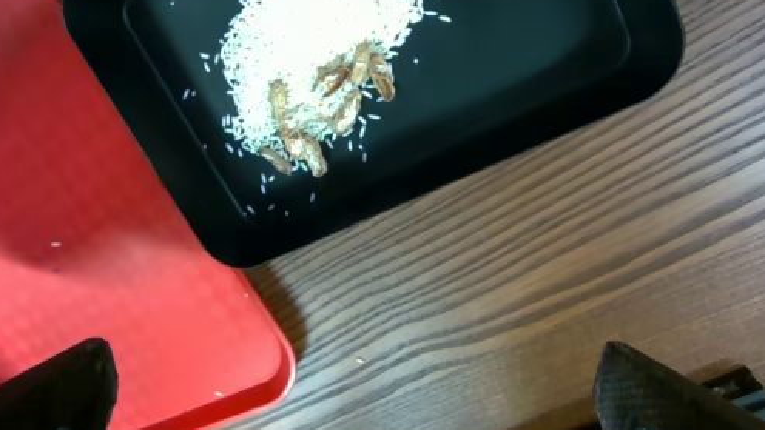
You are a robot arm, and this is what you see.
Horizontally speaking, is the black tray at column 556, row 50 right of the tool tip?
Yep.

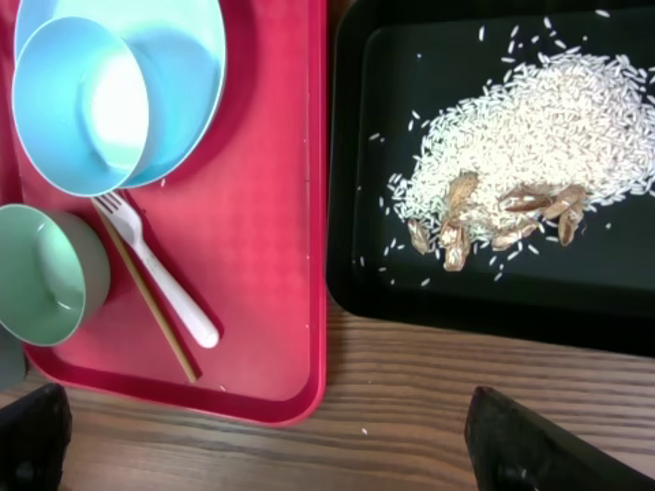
Horizontally speaking, is the black tray at column 609, row 293 right of the tool tip?
Yep.

